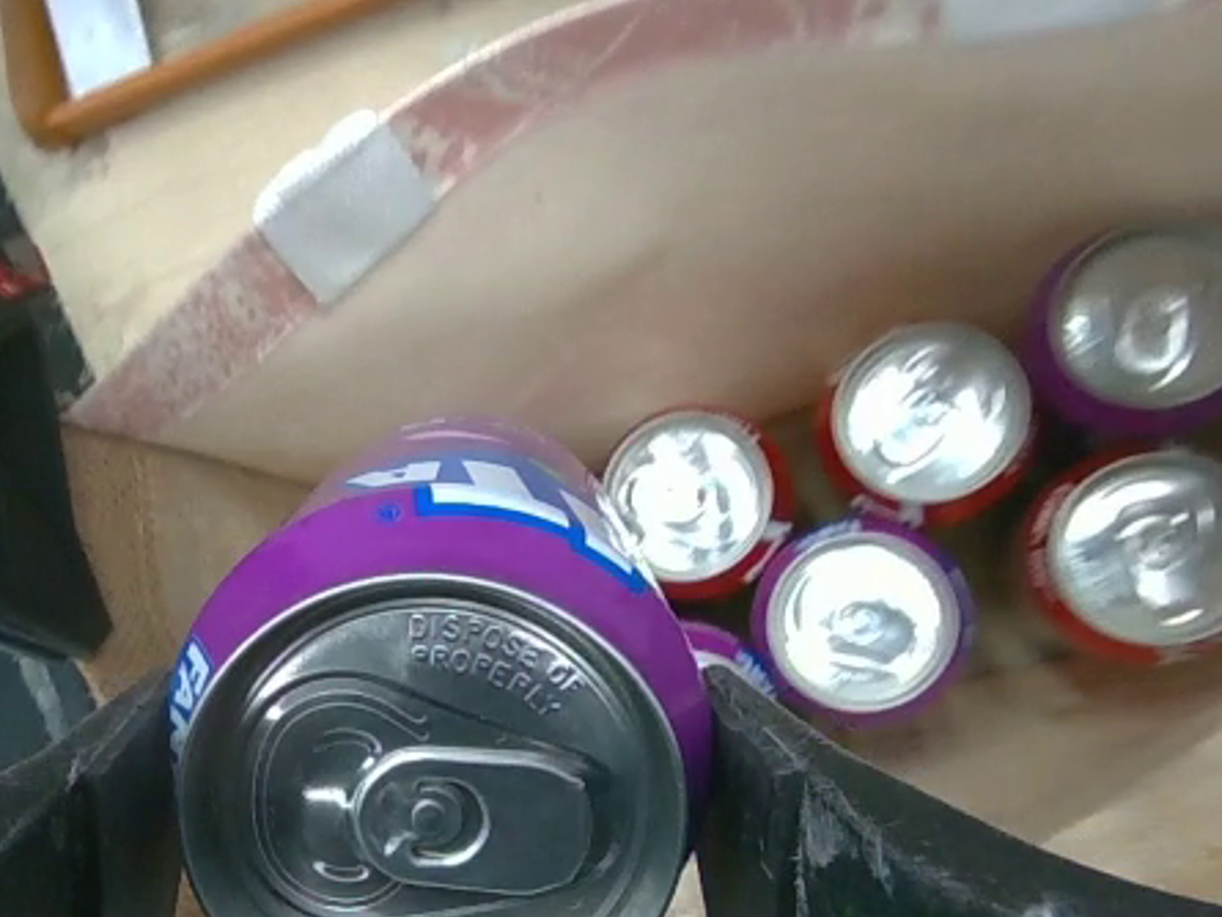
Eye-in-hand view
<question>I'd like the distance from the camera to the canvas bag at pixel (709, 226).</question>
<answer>approximately 29.2 cm</answer>
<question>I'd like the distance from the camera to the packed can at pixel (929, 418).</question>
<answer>approximately 32.4 cm</answer>
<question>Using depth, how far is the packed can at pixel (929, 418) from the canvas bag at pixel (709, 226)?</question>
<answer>approximately 9.4 cm</answer>
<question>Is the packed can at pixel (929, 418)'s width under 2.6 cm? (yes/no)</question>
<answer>no</answer>
